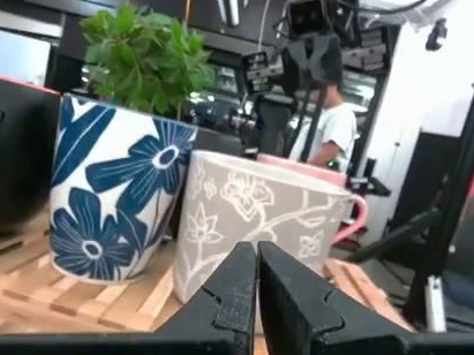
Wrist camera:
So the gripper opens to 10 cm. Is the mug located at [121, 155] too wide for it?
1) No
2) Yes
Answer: 1
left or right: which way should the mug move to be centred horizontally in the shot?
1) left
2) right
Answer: 2
